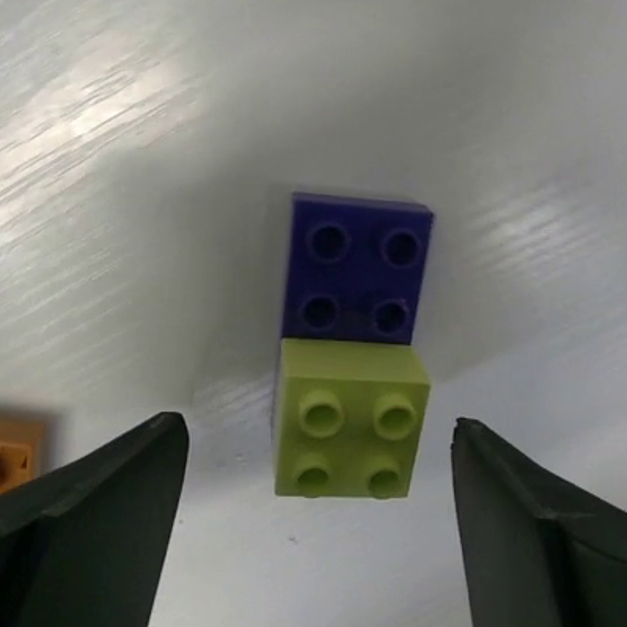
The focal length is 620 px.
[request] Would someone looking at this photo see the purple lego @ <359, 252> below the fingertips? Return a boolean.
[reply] False.
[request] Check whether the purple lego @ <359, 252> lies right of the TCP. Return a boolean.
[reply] true
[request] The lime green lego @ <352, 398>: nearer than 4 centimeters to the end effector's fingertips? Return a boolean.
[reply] true
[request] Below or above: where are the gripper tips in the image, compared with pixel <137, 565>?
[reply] Above.
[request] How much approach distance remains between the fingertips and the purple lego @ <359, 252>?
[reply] About 2.3 centimeters.
